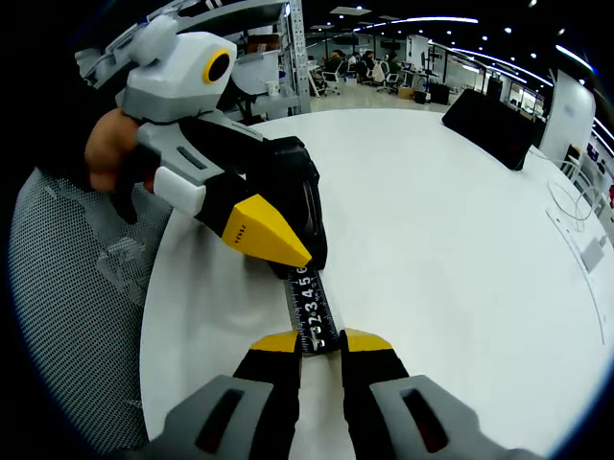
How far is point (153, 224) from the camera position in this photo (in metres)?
0.208

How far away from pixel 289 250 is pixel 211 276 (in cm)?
9.3

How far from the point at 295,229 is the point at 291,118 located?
0.396 m

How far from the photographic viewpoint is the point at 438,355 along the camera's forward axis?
0.102 metres

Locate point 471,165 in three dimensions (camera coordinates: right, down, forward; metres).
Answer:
(0.262, -0.118, 0.253)

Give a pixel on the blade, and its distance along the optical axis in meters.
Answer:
(309, 305), 0.121 meters

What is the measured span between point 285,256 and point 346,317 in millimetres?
61

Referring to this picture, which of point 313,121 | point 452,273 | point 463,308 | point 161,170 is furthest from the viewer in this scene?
point 313,121

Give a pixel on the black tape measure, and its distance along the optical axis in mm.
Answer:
(295, 192), 117 mm

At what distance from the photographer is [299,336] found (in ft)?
0.320

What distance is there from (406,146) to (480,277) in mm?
241

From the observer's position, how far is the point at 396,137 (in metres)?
0.311

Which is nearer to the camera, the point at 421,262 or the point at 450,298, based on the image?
the point at 450,298

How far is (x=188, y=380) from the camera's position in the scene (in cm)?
9.8

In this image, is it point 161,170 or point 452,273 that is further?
point 452,273

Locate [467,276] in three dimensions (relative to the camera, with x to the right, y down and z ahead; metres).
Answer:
(0.130, 0.035, 0.136)

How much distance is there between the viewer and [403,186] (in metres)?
0.217

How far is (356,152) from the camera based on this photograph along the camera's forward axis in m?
0.275

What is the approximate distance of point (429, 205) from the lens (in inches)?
7.64
